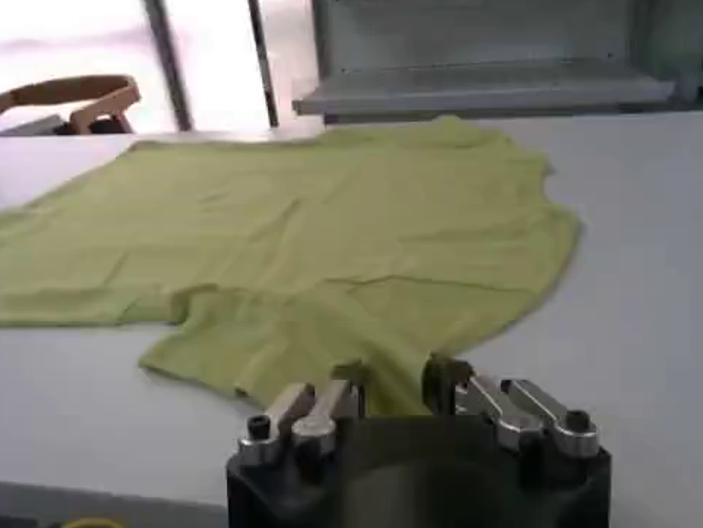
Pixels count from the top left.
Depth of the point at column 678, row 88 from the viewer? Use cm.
103.1 cm.

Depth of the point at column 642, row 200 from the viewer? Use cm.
37.5 cm.

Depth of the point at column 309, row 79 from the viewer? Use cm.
178.4 cm.

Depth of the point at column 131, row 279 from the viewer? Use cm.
34.8 cm.

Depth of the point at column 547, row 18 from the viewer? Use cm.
134.5 cm.

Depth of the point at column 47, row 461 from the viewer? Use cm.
21.4 cm.

